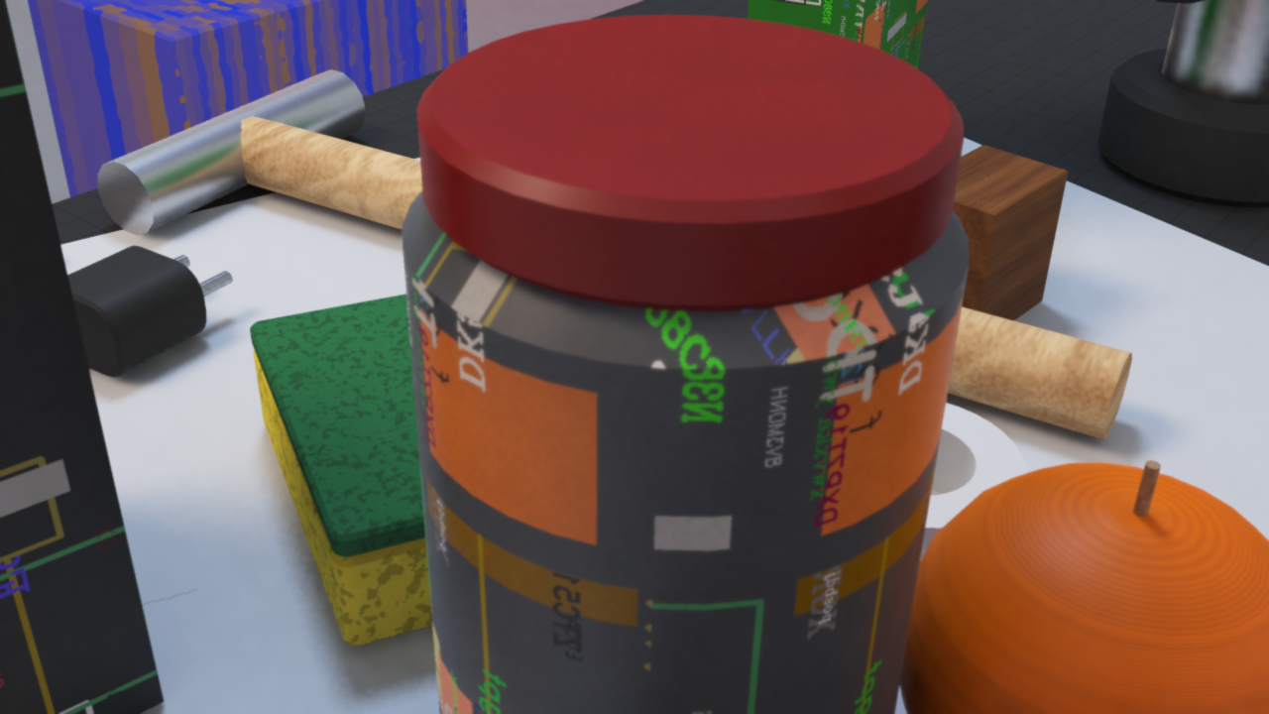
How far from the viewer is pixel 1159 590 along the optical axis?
0.718 feet

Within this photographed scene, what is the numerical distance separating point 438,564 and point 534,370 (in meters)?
0.053

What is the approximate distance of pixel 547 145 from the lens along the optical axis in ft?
0.563

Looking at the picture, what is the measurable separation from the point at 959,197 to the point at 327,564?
21.2 centimetres

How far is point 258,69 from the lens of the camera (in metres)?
1.570

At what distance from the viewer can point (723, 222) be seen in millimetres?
158

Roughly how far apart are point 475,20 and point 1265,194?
2.365 m

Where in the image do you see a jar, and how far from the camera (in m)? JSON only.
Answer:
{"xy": [679, 365], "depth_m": 0.164}

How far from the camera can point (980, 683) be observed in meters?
0.226

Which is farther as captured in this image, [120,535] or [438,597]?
[120,535]

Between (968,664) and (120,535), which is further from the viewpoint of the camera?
(120,535)

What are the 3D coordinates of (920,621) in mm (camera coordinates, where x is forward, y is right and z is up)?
(242, 51, -47)

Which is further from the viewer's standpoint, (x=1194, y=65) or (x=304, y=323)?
(x=1194, y=65)

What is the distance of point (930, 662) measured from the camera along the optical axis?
0.237m

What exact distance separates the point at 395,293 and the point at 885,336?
0.287m

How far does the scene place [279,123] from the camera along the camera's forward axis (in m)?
0.492

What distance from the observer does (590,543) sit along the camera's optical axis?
7.11 inches

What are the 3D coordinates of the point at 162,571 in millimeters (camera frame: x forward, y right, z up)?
(318, -111, -51)
